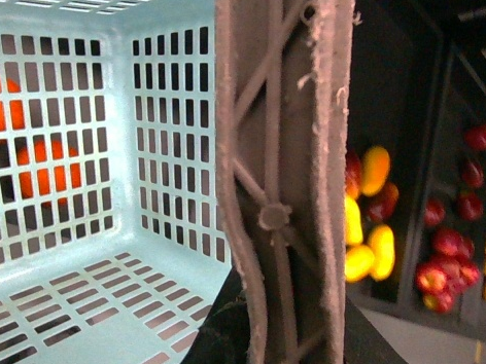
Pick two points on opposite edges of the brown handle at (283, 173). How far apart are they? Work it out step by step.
True span ~ 2.2 cm
Endpoints: (215, 173), (343, 173)
Apparent span = 343 - 215 = 128 px
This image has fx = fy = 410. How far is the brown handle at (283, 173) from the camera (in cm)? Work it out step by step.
Distance = focal length * true span / apparent span = 410 * 2.2 / 128 = 7.0 cm
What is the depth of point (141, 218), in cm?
38.2
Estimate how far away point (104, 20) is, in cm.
32.0
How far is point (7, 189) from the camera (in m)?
0.309
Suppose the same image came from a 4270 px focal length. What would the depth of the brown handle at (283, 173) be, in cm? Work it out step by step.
Distance = focal length * true span / apparent span = 4270 * 2.2 / 128 = 73.4 cm
